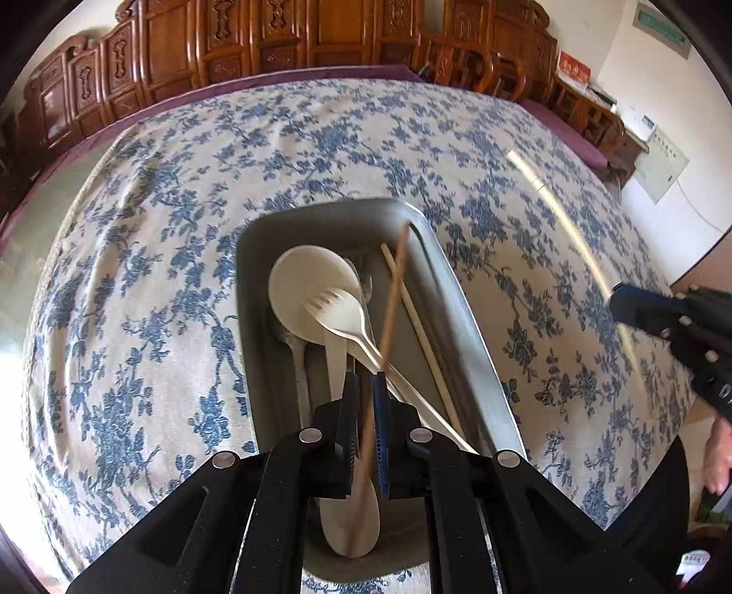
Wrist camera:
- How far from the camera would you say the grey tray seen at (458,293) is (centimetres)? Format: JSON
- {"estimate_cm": 15.2}
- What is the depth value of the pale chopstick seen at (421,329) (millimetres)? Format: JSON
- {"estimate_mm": 194}
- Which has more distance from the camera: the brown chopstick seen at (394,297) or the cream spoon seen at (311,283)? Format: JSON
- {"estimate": "brown chopstick"}
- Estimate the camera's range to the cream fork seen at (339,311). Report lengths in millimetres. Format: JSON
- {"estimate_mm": 156}
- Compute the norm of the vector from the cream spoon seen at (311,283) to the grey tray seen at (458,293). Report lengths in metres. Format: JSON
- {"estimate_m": 0.084}
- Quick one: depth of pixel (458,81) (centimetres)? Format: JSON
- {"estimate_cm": 64.7}
